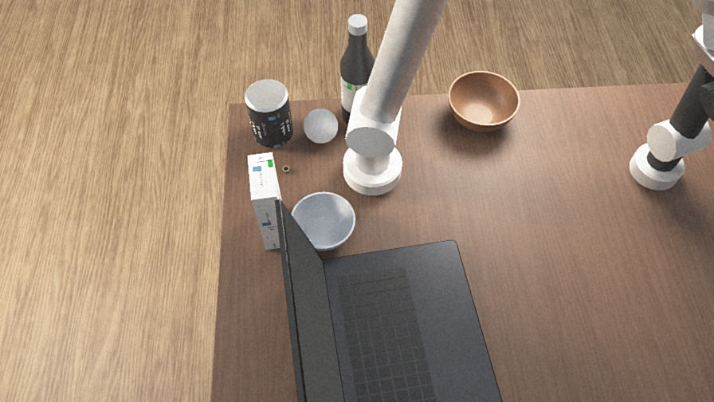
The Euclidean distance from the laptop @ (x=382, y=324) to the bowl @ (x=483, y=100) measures 49.3 centimeters.
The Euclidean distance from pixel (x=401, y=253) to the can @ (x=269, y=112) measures 32.3 centimeters.
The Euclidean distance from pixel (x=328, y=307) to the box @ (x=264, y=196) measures 19.7 centimeters.
